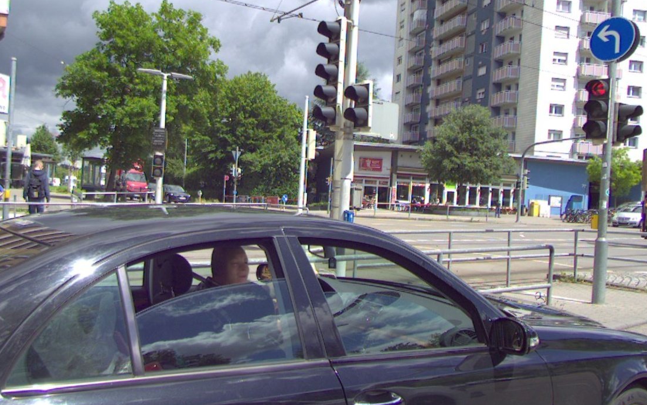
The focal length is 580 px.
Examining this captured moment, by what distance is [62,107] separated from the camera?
100 ft

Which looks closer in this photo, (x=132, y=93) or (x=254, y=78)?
(x=132, y=93)

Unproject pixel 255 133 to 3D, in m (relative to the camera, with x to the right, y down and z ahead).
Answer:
(-7.33, -7.06, 61.19)

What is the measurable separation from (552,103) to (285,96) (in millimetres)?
29915

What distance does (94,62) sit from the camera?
2794 centimetres

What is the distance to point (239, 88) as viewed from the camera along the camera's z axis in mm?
63026

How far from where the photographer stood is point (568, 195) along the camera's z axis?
211 ft

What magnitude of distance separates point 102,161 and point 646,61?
6517cm

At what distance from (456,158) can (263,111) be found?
22669 millimetres

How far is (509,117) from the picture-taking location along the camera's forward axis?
70.7 meters

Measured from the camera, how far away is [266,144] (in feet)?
201

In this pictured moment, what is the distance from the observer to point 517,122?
6977 centimetres

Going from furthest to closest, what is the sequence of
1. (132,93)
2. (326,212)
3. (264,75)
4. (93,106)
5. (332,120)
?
1. (264,75)
2. (93,106)
3. (132,93)
4. (332,120)
5. (326,212)

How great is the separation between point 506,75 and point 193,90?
51027 millimetres

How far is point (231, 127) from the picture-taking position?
208 ft

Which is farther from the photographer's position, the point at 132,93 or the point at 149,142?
the point at 132,93

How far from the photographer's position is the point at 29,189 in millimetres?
13363

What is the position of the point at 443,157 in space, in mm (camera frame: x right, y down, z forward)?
(9913, -3611, 50306)

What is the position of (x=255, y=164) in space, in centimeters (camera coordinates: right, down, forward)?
(-713, -374, 5907)

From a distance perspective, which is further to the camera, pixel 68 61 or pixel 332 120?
pixel 68 61

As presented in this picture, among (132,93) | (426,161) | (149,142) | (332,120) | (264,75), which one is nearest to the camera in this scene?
(332,120)

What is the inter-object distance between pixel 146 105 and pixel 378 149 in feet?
116

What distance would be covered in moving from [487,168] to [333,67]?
44.7m
